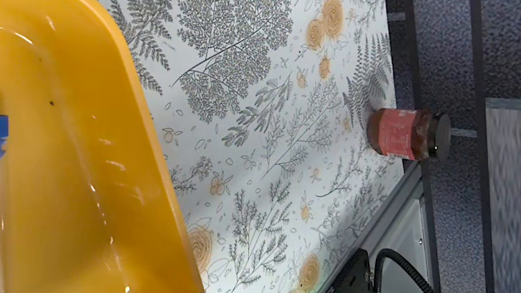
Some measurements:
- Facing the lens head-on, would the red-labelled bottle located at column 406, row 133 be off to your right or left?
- Left.
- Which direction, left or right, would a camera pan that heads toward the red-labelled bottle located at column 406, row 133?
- Right.
